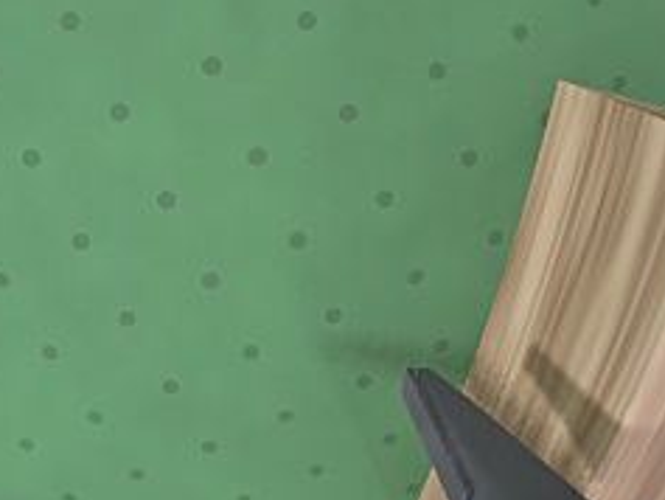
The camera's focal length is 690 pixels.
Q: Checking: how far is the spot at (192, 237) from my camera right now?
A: 13.9 cm or so.
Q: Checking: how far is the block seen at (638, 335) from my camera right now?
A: 10.8 cm or so.
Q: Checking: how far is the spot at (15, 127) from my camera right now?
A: 12.3 cm or so.
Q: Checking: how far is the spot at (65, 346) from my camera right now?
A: 14.3 cm or so.
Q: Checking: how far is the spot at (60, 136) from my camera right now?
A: 12.5 cm or so.
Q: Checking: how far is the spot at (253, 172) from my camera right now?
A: 13.6 cm or so.
